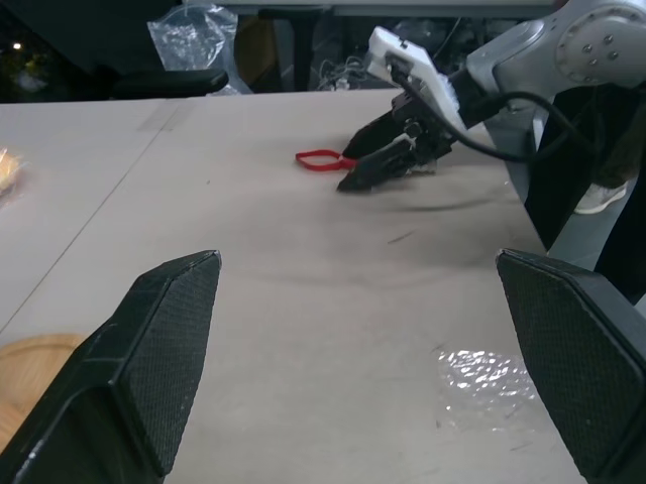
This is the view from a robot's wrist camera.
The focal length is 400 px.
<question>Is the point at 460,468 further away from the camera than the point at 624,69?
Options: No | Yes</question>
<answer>No</answer>
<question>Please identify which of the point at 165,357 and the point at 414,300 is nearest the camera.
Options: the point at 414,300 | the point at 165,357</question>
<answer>the point at 165,357</answer>
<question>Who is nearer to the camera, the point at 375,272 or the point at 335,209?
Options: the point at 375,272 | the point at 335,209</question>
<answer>the point at 375,272</answer>
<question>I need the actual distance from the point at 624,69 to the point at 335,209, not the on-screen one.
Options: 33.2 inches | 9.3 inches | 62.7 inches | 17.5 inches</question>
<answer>9.3 inches</answer>
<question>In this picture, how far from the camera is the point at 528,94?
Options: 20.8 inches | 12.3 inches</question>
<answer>12.3 inches</answer>
